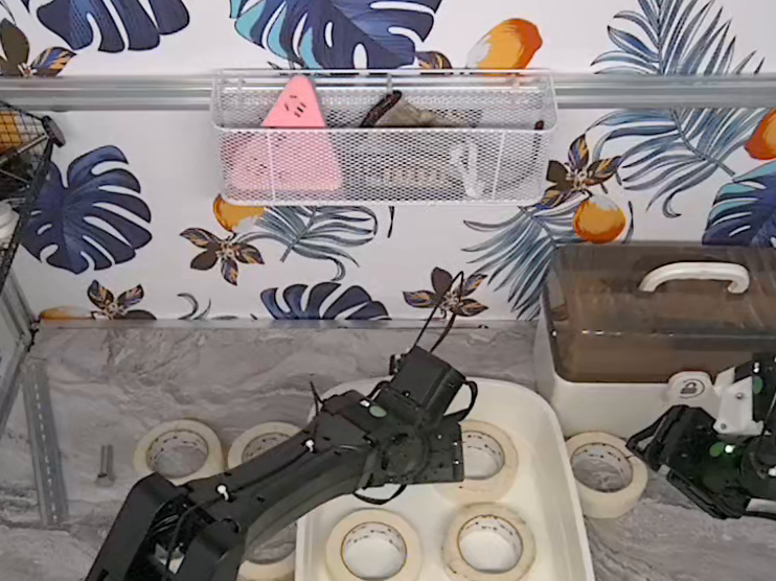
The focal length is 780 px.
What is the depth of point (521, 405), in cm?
102.6
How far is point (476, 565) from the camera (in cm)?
94.8
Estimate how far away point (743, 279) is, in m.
0.949
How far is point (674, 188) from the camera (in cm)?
108.0
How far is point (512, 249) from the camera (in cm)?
115.6
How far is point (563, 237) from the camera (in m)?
1.148
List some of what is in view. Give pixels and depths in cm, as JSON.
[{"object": "cream tape roll", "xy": [488, 550], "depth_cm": 97.5}, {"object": "cream tape roll", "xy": [372, 553], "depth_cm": 97.3}, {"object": "pink triangle in basket", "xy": [293, 153], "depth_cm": 89.9}, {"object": "perforated metal DIN rail", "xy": [37, 378], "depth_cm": 117.7}]
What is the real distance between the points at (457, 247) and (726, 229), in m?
0.385
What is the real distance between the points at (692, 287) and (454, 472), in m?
0.406
